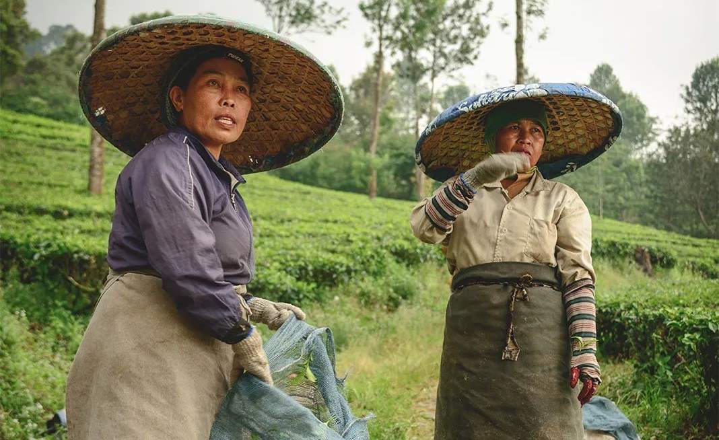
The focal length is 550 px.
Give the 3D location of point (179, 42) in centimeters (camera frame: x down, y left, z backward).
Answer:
(-60, 61, -185)

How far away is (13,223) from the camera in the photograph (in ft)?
22.1

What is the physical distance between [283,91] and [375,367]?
3238 millimetres

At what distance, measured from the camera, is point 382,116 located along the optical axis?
95.8ft

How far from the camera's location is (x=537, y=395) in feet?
6.77

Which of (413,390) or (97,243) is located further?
(97,243)

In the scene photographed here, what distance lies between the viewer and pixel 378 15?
19.1 meters

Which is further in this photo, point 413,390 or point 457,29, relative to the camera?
point 457,29

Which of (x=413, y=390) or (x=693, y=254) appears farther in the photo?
(x=693, y=254)

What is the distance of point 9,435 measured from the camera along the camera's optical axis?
3.31 m

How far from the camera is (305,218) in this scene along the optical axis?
39.4ft

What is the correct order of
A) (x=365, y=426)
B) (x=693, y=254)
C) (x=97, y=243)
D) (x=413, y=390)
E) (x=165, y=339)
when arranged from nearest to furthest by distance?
(x=165, y=339) < (x=365, y=426) < (x=413, y=390) < (x=97, y=243) < (x=693, y=254)

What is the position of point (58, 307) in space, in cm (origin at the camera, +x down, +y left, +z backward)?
(87, 300, -548)

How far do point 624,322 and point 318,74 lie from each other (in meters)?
3.22

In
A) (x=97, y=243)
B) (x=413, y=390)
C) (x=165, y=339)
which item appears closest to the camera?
(x=165, y=339)

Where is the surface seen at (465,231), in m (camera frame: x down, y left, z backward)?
(0.05, -0.44, -2.28)

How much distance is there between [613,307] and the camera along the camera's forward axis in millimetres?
4320

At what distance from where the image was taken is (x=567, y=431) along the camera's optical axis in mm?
2070

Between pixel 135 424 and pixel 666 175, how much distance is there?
10.2 meters

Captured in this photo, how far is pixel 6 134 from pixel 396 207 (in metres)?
11.6

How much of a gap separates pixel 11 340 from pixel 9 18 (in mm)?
21325

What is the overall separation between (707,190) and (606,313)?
15.6 feet

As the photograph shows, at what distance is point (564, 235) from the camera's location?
2.18 meters
